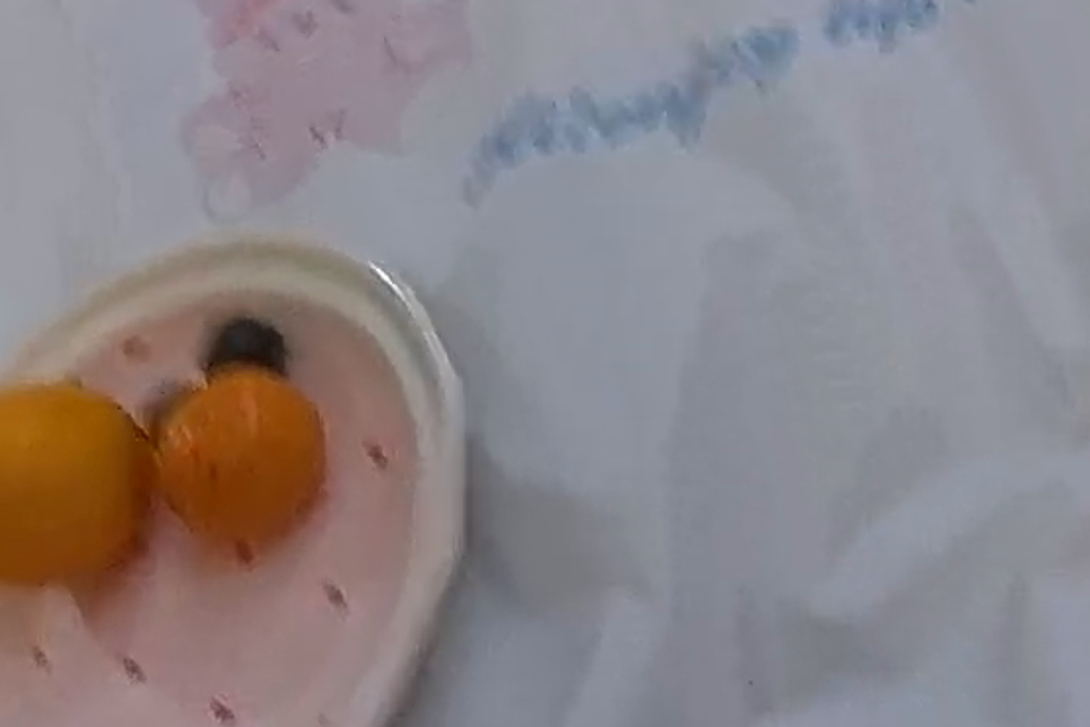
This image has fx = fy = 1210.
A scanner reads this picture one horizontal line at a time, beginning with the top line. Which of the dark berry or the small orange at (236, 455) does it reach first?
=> The dark berry
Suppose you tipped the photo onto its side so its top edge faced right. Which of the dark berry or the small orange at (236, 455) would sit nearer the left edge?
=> The small orange
